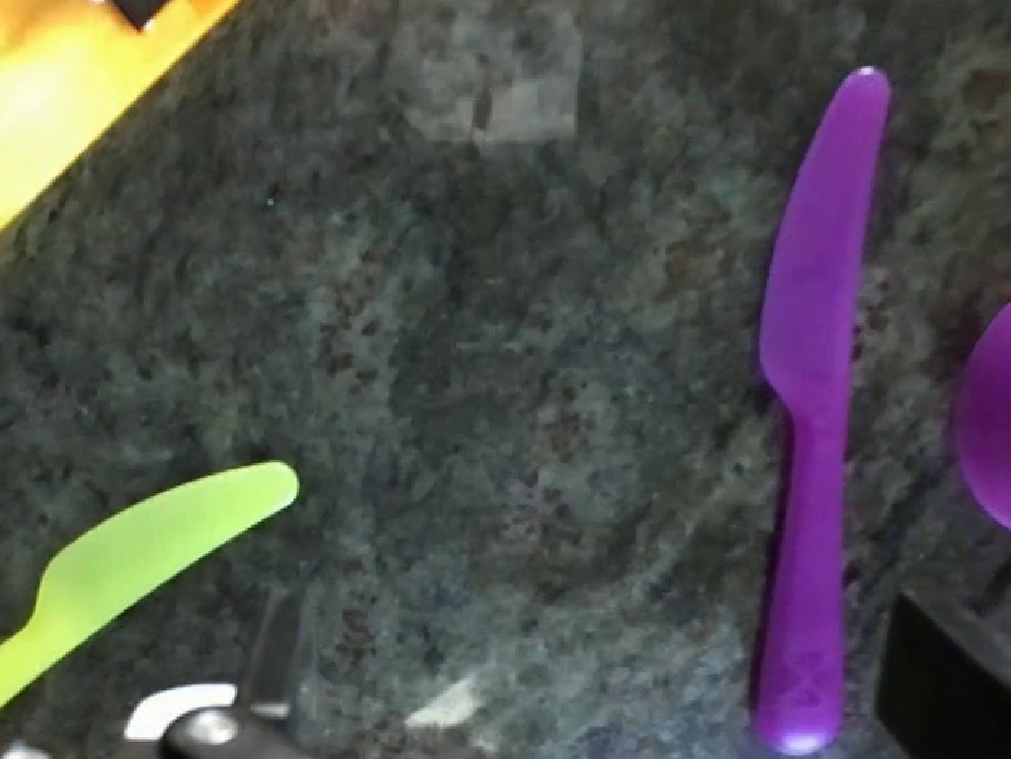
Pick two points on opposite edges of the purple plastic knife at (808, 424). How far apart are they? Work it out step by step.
Physical size ≈ 16.7 cm
Edges: (784, 752), (833, 97)
Size in pixels = sqrt((833 - 784)^2 + (752 - 97)^2) = 657 px
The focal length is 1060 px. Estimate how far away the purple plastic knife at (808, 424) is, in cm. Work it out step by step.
Distance from the camera = focal length * physical size / size in pixels = 1060 * 16.7 / 657 = 26.9 cm
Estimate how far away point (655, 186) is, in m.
0.254
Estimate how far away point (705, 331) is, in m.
0.264
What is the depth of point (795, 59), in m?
0.246
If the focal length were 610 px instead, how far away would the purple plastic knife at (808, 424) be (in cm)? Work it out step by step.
Distance from the camera = focal length * physical size / size in pixels = 610 * 16.7 / 657 = 15.5 cm
